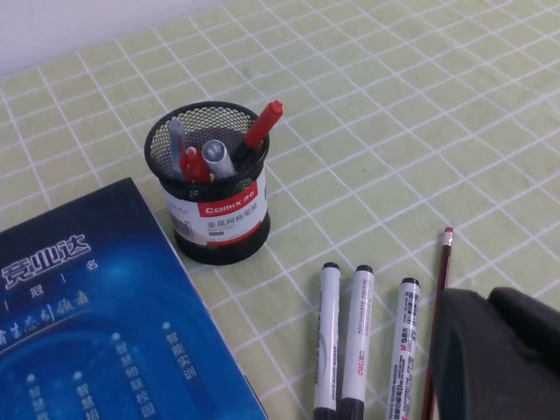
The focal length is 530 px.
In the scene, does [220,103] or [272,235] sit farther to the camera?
[272,235]

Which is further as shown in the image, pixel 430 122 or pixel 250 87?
pixel 250 87

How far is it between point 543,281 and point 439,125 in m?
0.188

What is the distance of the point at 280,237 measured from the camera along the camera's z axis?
0.450 m

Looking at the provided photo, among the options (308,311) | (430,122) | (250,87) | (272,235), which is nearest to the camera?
(308,311)

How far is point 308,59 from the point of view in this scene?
23.95 inches

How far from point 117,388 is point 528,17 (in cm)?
61.7

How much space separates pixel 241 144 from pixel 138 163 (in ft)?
0.570

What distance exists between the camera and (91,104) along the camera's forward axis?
57.5 centimetres

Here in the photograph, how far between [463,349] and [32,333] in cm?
31.2

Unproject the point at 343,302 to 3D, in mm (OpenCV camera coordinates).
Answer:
(53, 65, 406)

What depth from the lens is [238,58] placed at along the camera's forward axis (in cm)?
61.8

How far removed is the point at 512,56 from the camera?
59.2cm

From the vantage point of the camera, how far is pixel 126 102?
0.575 metres

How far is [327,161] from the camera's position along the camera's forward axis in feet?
1.656

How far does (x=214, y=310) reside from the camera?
40.9 cm

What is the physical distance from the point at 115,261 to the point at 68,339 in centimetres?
5.9

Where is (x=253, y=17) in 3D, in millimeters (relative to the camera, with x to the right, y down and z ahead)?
(-26, -252, 671)

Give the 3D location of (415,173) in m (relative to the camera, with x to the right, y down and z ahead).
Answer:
(0.130, -0.040, 0.489)

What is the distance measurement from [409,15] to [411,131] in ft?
0.691

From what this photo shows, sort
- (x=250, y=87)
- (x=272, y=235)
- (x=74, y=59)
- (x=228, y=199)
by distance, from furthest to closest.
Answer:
(x=74, y=59) > (x=250, y=87) > (x=272, y=235) > (x=228, y=199)

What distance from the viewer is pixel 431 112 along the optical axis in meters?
0.541

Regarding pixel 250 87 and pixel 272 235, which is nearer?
pixel 272 235
